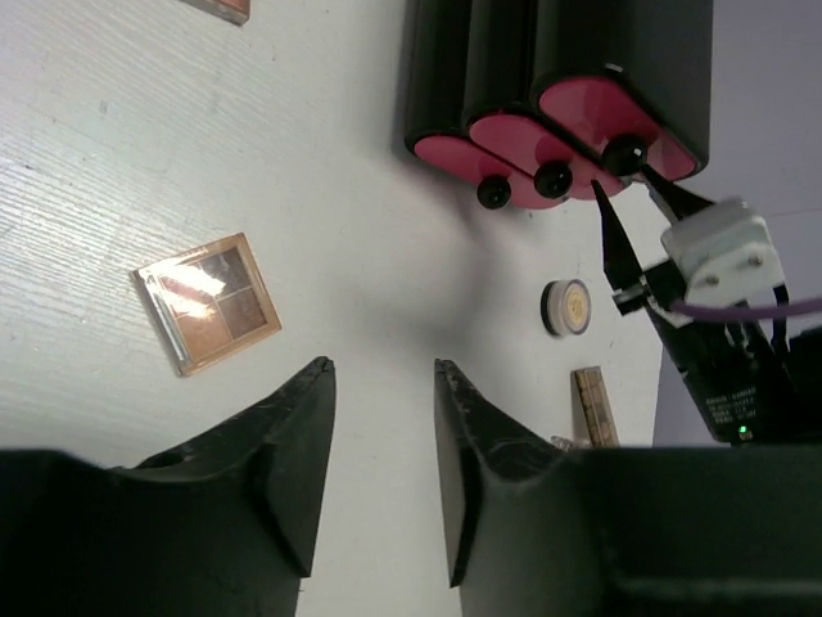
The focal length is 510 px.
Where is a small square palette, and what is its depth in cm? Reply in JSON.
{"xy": [212, 307], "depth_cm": 30.9}
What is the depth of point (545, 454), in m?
0.08
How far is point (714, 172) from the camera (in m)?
0.73
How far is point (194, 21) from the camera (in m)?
0.31
